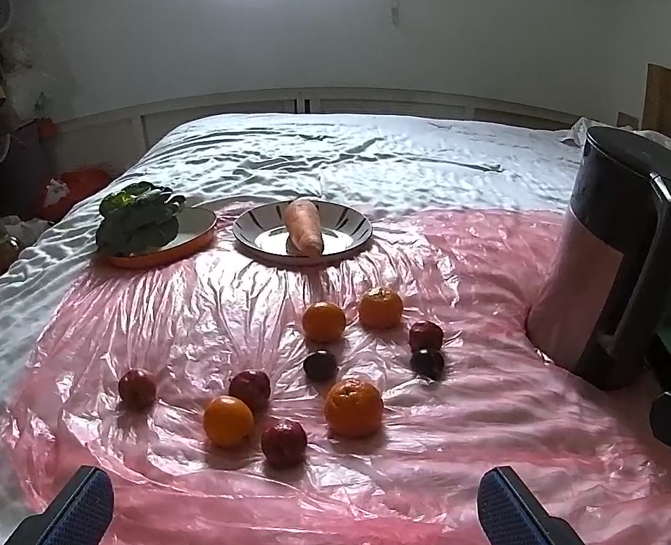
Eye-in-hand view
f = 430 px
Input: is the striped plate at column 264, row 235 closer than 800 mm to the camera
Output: Yes
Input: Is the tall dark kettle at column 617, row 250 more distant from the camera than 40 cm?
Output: No
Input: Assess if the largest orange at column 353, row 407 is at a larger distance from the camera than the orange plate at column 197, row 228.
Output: No
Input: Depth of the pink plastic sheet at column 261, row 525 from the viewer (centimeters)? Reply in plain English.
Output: The pink plastic sheet at column 261, row 525 appears at a camera distance of 22.3 cm.
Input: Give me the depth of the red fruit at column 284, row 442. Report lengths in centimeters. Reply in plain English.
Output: The red fruit at column 284, row 442 is at a depth of 27.7 cm.
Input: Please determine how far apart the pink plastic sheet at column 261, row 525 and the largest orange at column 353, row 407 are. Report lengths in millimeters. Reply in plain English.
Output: The estimated distance from the largest orange at column 353, row 407 to the pink plastic sheet at column 261, row 525 is 109 mm.
